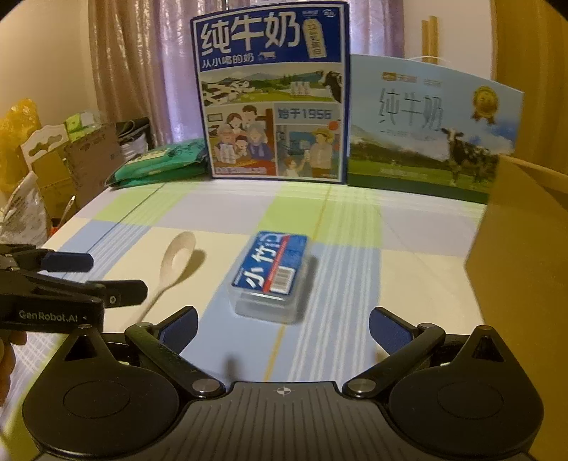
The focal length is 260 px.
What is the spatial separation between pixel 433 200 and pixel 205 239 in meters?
0.327

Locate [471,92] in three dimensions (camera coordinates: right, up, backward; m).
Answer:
(0.259, 0.210, -0.249)

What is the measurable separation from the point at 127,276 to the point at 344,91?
0.354 meters

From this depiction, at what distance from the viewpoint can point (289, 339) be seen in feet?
0.642

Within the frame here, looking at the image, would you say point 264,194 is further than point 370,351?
Yes

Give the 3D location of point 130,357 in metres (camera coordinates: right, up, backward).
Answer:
(-0.053, -0.039, -0.075)

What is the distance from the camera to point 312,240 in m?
0.290

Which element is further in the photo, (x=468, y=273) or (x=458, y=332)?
(x=468, y=273)

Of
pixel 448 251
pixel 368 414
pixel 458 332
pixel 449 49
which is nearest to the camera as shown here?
pixel 368 414

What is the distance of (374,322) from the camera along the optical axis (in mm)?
126

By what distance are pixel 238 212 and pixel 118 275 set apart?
0.171 meters

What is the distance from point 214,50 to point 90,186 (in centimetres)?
92.5

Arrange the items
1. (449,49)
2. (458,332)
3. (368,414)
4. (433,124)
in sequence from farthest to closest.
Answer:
1. (449,49)
2. (433,124)
3. (458,332)
4. (368,414)

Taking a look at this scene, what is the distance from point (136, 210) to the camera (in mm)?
370

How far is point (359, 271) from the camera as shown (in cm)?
24.9

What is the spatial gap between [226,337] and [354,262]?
14.2 centimetres

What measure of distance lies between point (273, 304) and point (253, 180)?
0.890ft

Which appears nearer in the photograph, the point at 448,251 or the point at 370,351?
the point at 370,351

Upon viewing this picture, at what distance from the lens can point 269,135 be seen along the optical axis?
0.370 meters

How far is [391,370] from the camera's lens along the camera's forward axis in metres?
0.063

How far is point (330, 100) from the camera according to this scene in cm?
32.0

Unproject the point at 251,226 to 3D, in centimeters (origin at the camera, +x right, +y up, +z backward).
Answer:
(-3.8, 2.2, -31.8)

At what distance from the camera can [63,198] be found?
31.29 inches
